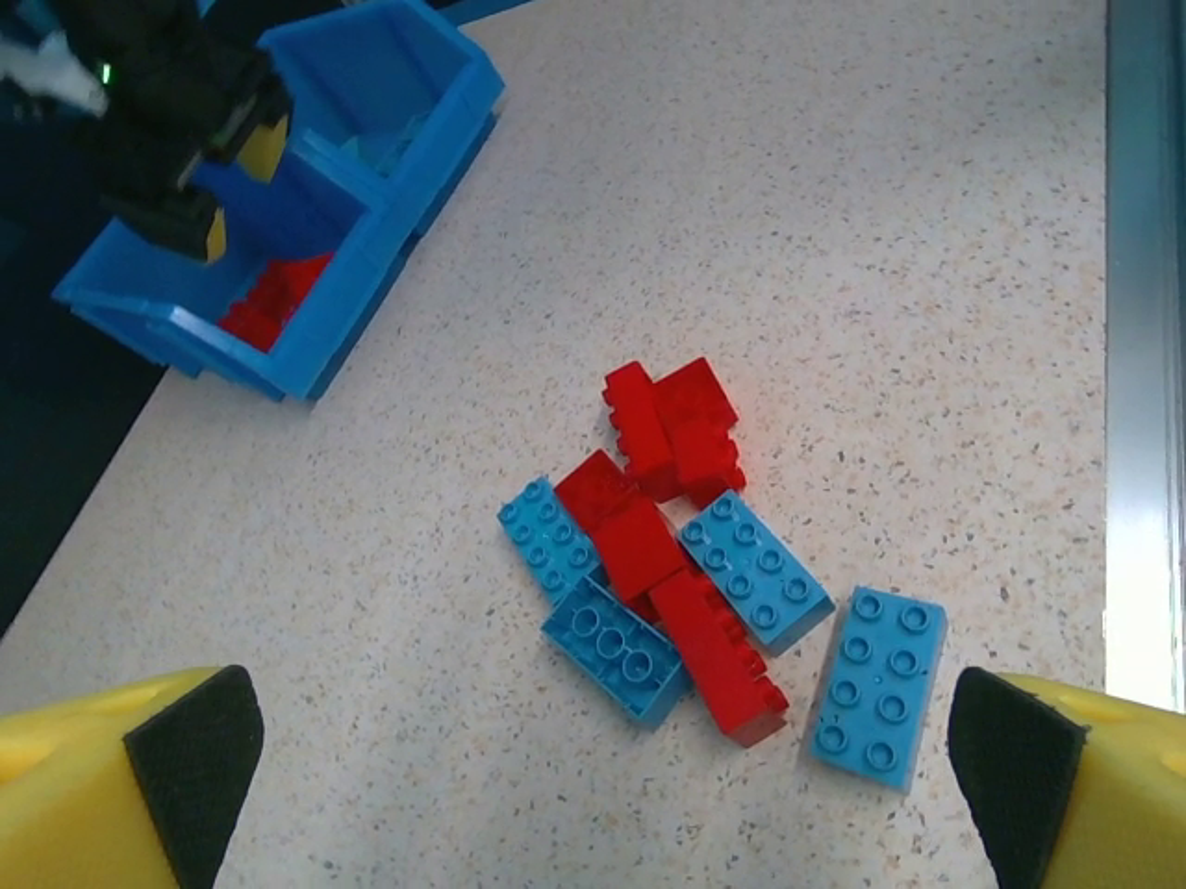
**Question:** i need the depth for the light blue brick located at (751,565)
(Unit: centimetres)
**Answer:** Somewhere near 29.2 cm.

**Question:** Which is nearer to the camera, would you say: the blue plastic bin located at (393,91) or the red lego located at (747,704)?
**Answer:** The red lego is closer.

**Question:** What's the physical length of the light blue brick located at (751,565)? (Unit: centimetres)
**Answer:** 6.5 cm or so.

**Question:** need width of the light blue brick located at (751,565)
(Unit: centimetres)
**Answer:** It measures about 3.1 cm.

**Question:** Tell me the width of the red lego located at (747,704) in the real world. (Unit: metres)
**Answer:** About 0.024 m across.

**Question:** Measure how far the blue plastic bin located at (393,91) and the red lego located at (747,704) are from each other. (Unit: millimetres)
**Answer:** Close to 593 mm.

